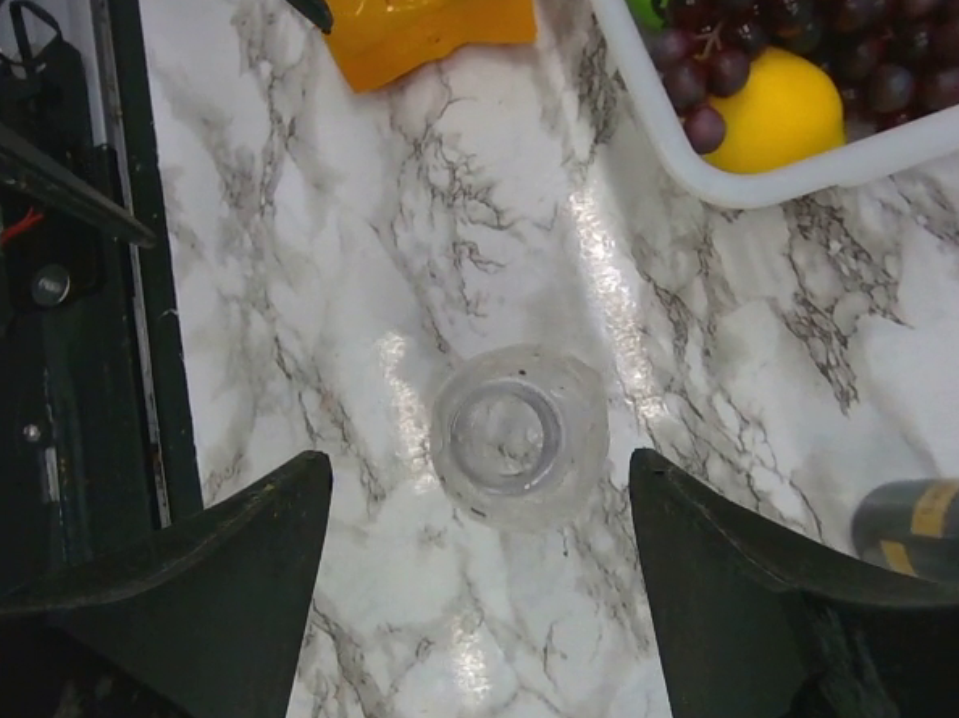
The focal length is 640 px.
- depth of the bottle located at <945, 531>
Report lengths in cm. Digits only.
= 22.3
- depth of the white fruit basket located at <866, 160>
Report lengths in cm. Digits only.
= 24.9
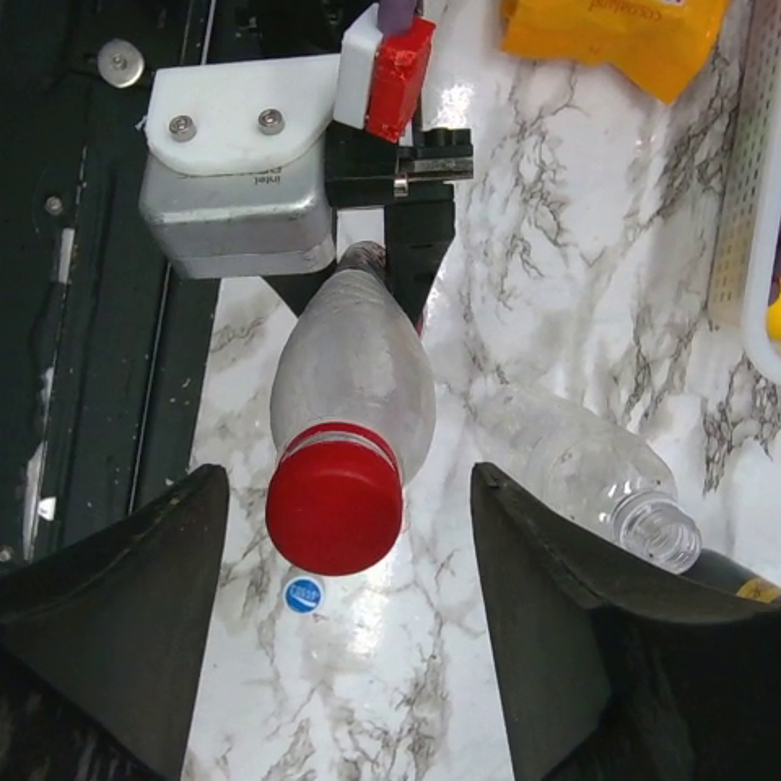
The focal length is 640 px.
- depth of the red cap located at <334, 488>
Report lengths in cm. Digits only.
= 14.3
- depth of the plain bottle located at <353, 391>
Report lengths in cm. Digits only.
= 18.2
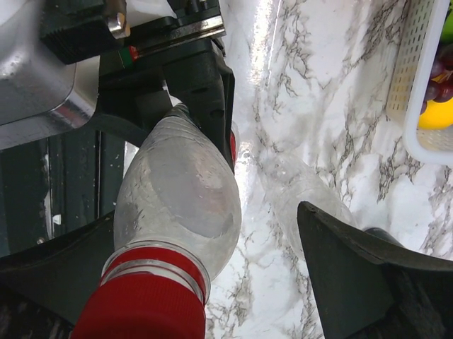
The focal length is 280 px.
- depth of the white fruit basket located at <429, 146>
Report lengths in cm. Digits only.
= 29.8
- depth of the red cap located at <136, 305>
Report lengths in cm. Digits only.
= 6.4
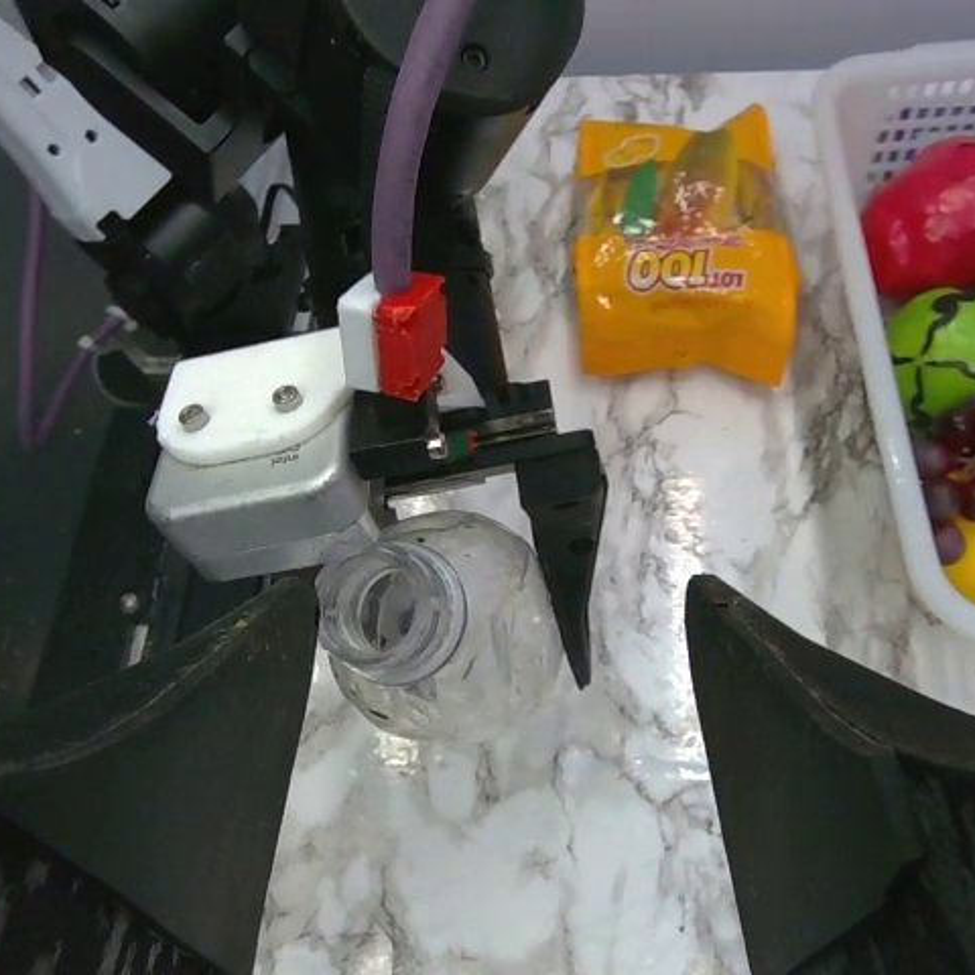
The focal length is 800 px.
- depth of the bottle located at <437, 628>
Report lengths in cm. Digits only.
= 19.0
